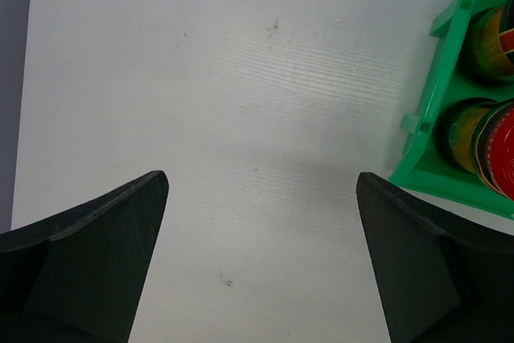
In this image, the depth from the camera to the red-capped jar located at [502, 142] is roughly 183 mm.
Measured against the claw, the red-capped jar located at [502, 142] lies right.
